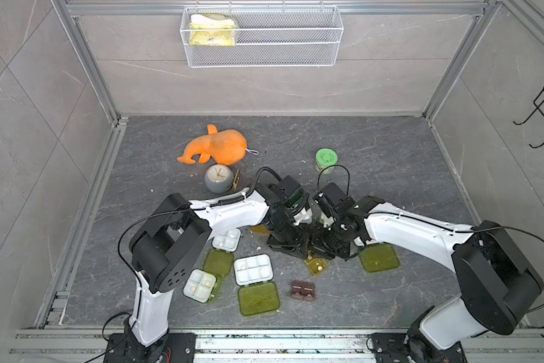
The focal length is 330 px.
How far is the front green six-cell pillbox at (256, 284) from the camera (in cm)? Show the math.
Physical size ≈ 9.0 cm
Opposite edges: (239, 288), (273, 281)
Size in pixels = √((273 - 239)² + (288 - 281)²) = 35 px
Distance = focal length · physical size / size in pixels = 330 · 9.0 / 35 = 84.9 cm
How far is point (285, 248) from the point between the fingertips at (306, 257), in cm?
8.8
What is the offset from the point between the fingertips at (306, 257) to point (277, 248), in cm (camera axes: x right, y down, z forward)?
-7.7, -3.4, -4.1
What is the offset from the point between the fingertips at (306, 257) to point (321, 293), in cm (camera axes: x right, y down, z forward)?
3.7, 8.7, -1.3
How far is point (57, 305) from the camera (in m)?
0.84
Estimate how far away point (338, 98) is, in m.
1.21
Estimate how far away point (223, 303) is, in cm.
82.0
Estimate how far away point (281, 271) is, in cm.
86.8
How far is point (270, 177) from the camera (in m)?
0.85
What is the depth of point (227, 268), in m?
0.86
